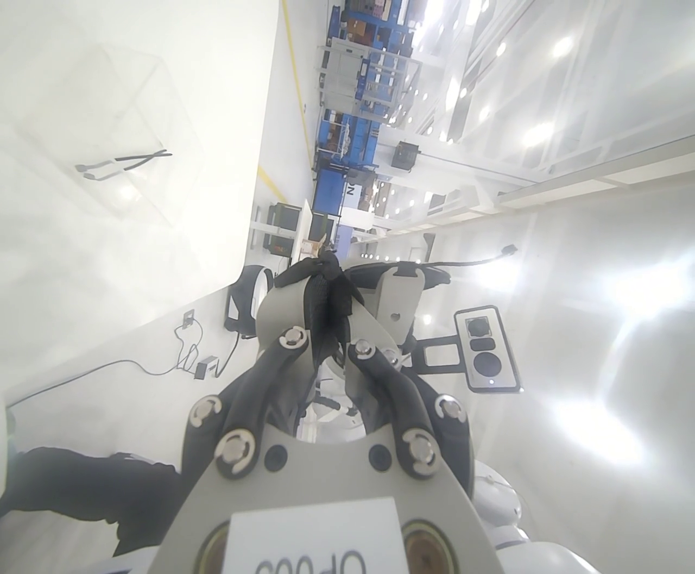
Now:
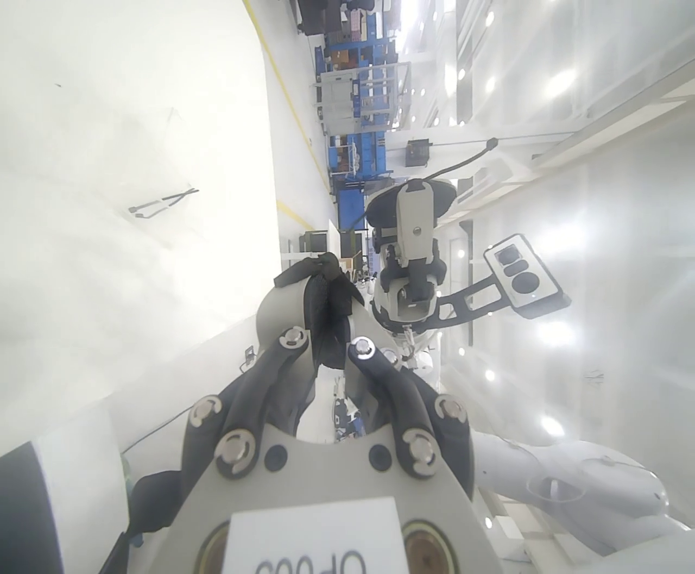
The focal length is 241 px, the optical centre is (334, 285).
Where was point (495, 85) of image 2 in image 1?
[487, 115]
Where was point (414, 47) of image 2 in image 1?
[428, 47]
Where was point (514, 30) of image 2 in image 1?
[517, 69]
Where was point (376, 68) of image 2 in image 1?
[388, 55]
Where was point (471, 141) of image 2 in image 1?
[453, 161]
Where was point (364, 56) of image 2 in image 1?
[380, 37]
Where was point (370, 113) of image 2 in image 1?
[371, 100]
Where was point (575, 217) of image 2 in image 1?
[516, 257]
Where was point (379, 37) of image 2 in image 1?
[399, 23]
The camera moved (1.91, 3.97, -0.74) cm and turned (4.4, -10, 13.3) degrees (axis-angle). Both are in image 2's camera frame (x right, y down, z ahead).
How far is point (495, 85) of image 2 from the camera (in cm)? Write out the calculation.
Same point in image 1: (487, 115)
Lens distortion: small
Corrected for the turn = (487, 115) rotated by (-4.4, 10, -13.3) degrees = (495, 87)
Parallax in y = 87 − 85 = 2 px, too small to triangulate
Depth ≈ 454.1 cm
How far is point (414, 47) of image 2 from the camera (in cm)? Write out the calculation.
Same point in image 1: (428, 47)
Lens distortion: small
Corrected for the turn = (428, 47) rotated by (-4.4, 10, -13.3) degrees = (414, 48)
Parallax in y = 48 − 47 = 1 px, too small to triangulate
Depth ≈ 486.4 cm
